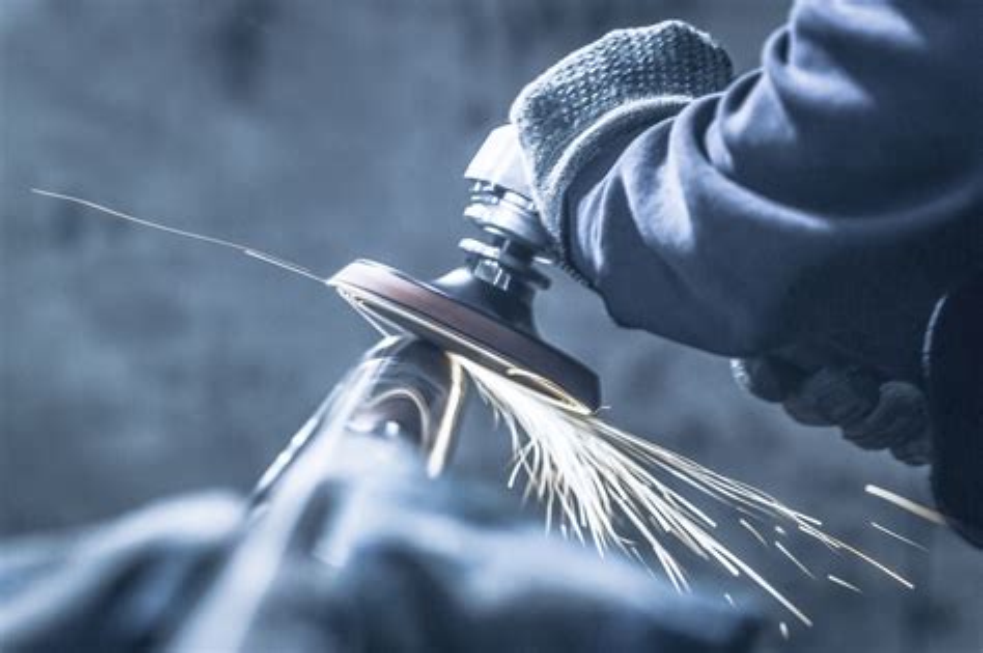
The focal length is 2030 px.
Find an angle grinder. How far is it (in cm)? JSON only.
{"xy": [484, 287], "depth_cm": 92.2}
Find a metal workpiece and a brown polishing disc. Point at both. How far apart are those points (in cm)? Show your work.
Metal workpiece: pixel (384, 407), depth ≈ 79.2 cm
Brown polishing disc: pixel (469, 332), depth ≈ 88.0 cm
Offset in the image plane ≈ 4.3 cm
Depth offset = 88.0 - 79.2 = 8.8 cm
Total distance = √(offset in the image plane² + depth offset²) = √(4.3² + 8.8²) = 9.8 cm
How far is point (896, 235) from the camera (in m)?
0.777
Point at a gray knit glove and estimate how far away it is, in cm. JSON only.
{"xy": [608, 102], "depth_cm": 87.7}
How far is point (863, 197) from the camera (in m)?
0.778
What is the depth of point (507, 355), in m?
0.882
